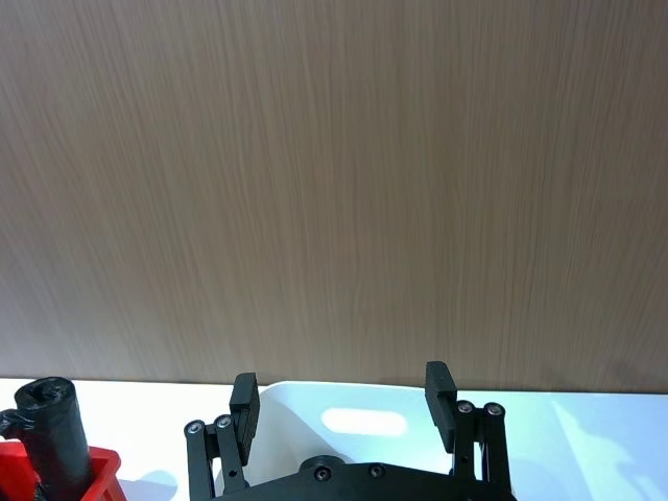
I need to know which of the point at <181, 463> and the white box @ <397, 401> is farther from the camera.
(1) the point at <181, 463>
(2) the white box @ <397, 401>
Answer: 1
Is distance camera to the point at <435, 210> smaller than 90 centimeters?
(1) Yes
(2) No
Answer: 1
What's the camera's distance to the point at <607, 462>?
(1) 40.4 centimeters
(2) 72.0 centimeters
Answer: 1
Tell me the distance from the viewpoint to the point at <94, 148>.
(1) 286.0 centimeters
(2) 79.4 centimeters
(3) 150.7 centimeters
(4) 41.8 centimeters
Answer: 4
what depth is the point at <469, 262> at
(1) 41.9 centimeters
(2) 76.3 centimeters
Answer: 1
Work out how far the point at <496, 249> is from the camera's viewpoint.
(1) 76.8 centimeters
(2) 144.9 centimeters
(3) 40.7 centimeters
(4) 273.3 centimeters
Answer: 3
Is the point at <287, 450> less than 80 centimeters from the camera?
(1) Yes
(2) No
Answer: 1
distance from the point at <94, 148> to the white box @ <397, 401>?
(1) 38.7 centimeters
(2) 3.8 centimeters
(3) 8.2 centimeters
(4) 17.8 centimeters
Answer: 1
